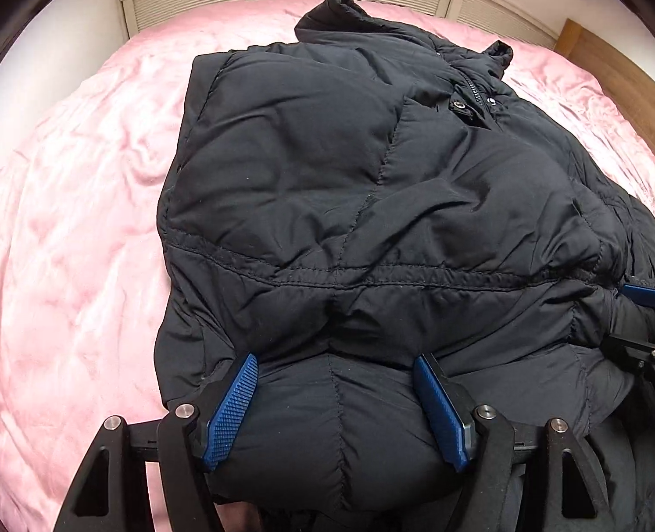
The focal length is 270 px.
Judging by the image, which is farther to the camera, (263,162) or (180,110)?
(180,110)

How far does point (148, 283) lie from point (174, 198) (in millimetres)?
60

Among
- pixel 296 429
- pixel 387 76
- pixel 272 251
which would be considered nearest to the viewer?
pixel 296 429

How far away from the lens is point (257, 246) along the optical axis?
98 millimetres

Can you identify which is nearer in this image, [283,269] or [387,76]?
[283,269]

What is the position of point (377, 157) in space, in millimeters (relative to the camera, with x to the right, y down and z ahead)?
(22, -49, 114)

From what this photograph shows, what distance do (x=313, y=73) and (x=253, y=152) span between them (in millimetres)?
59

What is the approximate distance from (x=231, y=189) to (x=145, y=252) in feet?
0.296

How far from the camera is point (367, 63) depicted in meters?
0.171

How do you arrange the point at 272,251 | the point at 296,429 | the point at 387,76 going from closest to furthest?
the point at 296,429 < the point at 272,251 < the point at 387,76

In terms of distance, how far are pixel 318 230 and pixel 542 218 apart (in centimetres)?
10.7

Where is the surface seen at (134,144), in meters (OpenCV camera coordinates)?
(-0.172, -0.113, 0.179)

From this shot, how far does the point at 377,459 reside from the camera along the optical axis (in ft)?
0.226

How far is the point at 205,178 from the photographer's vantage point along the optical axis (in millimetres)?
101

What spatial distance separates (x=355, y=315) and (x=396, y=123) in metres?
0.098

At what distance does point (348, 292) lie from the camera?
9.5 centimetres

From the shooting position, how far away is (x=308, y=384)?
0.308 feet

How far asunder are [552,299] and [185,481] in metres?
0.156

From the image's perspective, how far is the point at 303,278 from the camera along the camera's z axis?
0.096m

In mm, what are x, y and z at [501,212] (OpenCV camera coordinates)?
(76, -25, 100)

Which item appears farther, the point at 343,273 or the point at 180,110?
the point at 180,110

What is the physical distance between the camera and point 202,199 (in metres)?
0.101

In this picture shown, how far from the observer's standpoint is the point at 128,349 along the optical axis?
112mm
